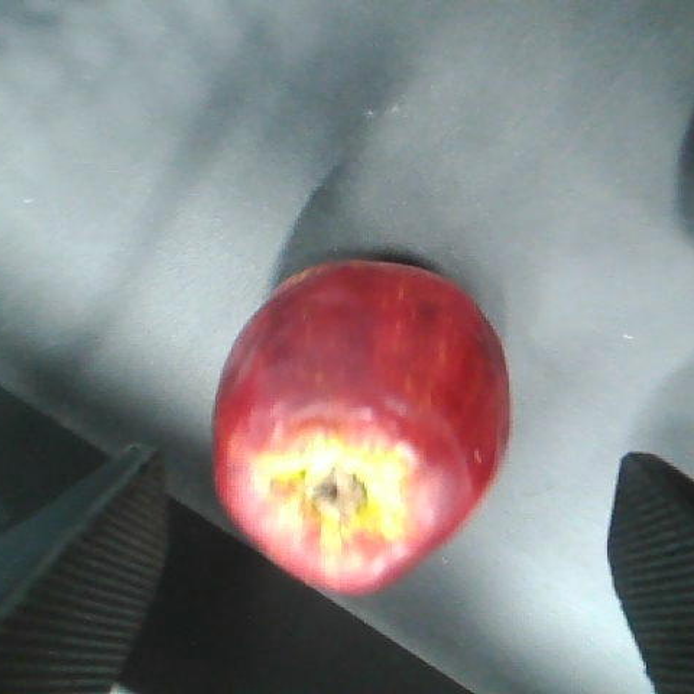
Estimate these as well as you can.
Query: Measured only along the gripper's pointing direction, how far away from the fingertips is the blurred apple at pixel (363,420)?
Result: Around 1.4 in.
